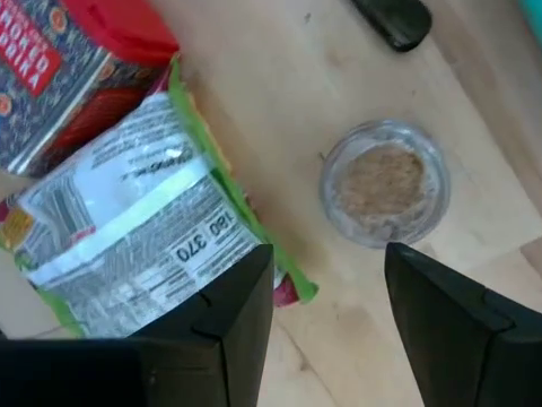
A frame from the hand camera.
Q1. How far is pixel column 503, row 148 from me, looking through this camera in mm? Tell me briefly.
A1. Around 140mm.

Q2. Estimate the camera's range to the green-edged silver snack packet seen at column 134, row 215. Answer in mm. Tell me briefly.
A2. 148mm or so.

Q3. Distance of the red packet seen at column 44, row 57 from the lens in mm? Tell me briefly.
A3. Looks like 139mm.

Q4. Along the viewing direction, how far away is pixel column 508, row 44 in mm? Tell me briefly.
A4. That's 129mm.

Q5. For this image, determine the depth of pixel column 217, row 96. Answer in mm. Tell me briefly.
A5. The camera is 171mm from pixel column 217, row 96.

